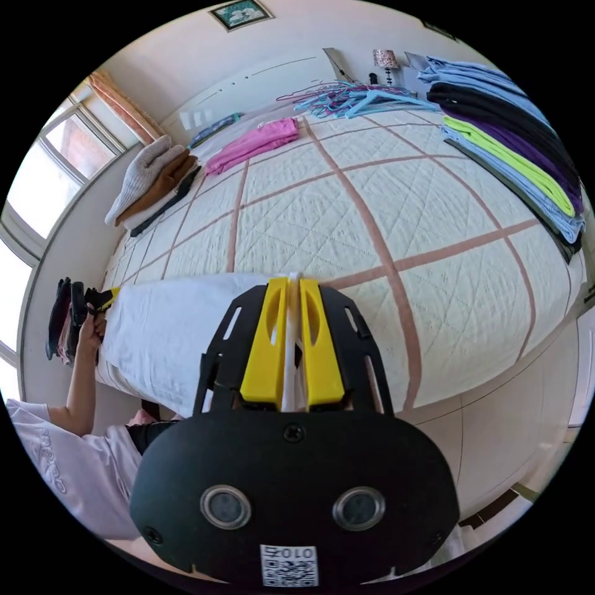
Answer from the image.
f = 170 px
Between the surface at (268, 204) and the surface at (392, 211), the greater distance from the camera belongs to the surface at (268, 204).
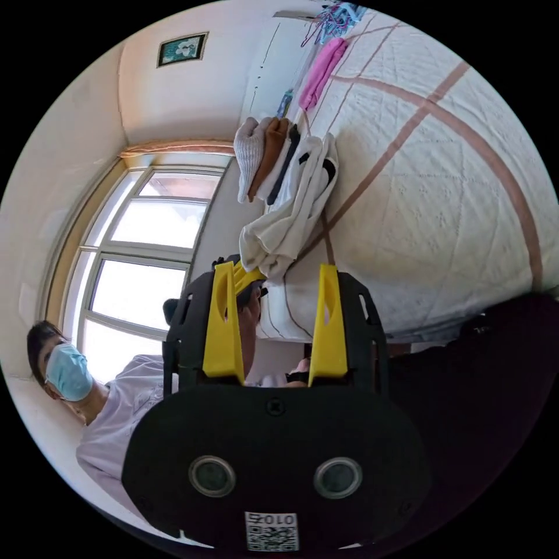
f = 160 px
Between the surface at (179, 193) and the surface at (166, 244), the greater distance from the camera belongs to the surface at (179, 193).
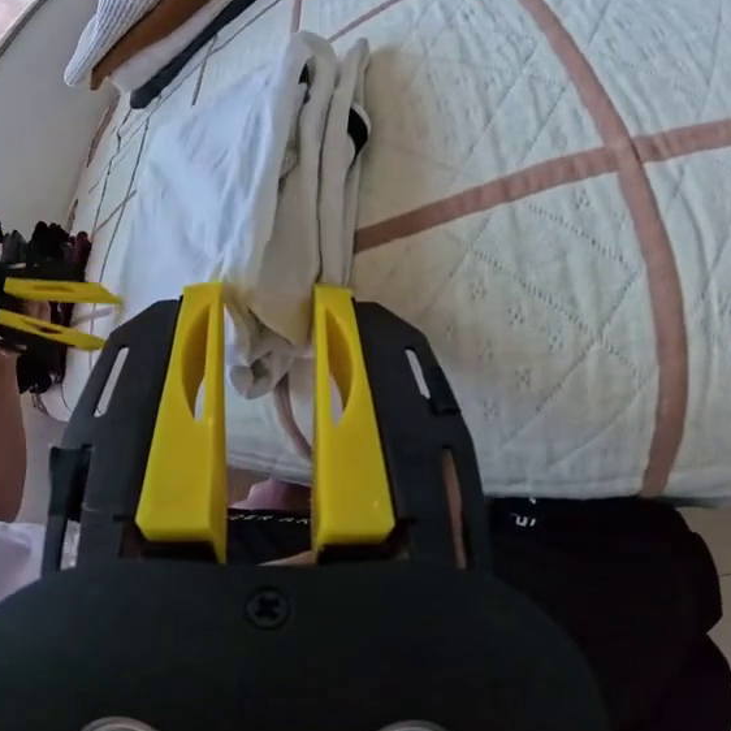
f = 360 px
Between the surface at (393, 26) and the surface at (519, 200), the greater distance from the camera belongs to the surface at (393, 26).
